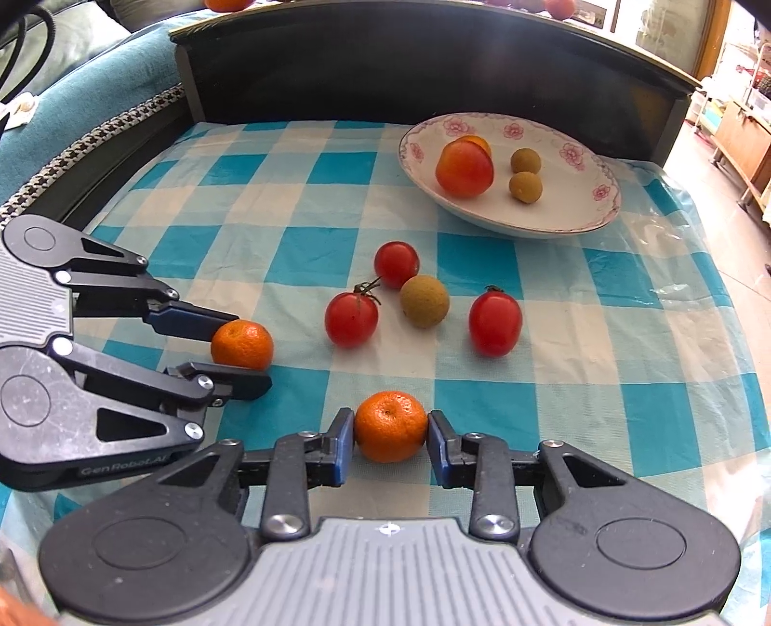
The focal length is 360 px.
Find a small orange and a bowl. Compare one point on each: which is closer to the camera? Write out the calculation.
Small orange: at (392, 426), depth ≈ 12.5 cm
Bowl: at (578, 212), depth ≈ 22.9 cm
Compare the depths: 12.5 < 22.9
Answer: small orange
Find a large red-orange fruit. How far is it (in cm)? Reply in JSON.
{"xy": [464, 169], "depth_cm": 21.7}
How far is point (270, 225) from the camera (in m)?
0.241
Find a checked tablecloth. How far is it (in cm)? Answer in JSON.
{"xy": [603, 337], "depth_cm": 18.6}
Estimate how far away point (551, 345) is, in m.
0.186
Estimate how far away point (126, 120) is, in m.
0.303
